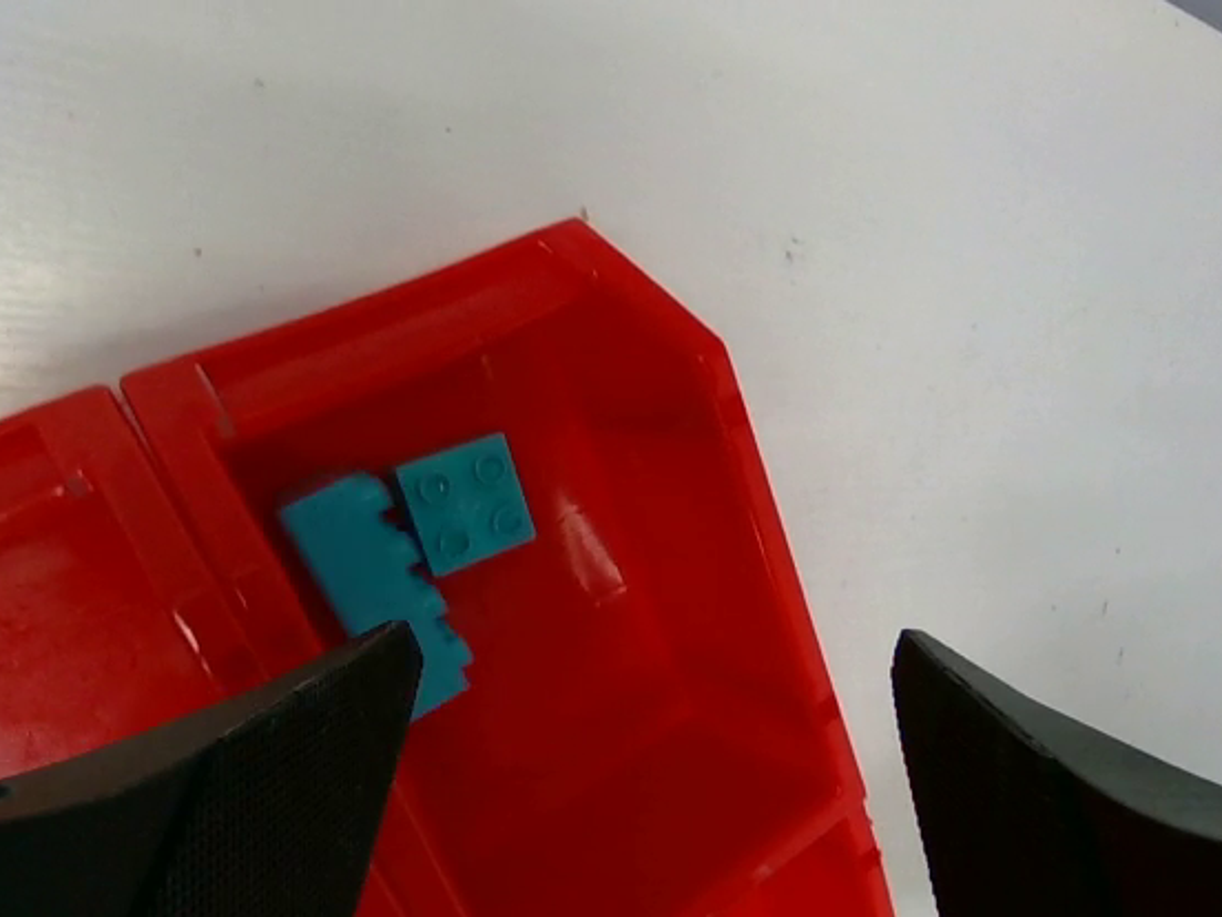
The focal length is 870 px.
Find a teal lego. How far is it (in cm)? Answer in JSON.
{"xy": [361, 559], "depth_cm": 20.8}
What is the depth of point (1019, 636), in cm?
42.0
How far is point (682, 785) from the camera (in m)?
0.274
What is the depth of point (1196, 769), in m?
0.546
